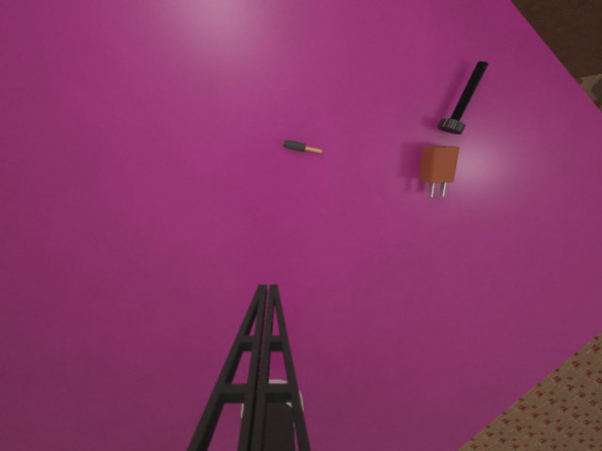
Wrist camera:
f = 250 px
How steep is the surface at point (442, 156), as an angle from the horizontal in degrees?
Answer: 1
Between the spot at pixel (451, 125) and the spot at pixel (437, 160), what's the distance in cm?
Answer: 3
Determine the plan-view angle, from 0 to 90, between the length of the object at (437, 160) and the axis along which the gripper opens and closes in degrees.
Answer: 87
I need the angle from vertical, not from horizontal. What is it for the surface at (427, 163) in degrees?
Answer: 2
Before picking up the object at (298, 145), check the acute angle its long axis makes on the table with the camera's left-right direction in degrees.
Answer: 11
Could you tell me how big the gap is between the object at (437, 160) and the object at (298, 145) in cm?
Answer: 11
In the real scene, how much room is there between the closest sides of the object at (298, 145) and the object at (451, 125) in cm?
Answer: 12
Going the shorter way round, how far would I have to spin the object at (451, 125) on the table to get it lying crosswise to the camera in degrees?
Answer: 70
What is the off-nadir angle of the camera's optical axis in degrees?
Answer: 20
